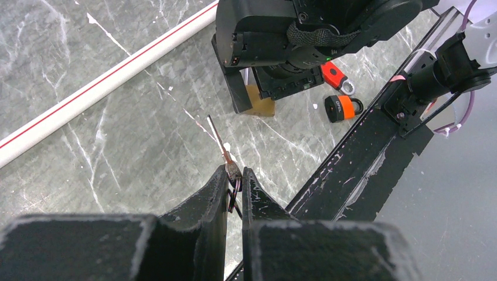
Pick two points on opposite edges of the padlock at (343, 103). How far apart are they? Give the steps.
True size ≈ 4.2 cm
Edge pixels: (341, 95), (347, 118)
Size in pixels = √((347 − 341)² + (118 − 95)²) = 24 px
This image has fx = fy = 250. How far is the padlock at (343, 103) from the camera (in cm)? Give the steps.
Depth = focal length × true size ÷ size in pixels = 250 × 4.2 ÷ 24 = 43.8 cm
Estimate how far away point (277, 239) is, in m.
0.033
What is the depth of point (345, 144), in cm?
43.7
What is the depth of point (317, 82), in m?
0.352
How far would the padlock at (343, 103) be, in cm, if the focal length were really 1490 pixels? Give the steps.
Depth = focal length × true size ÷ size in pixels = 1490 × 4.2 ÷ 24 = 260.8 cm
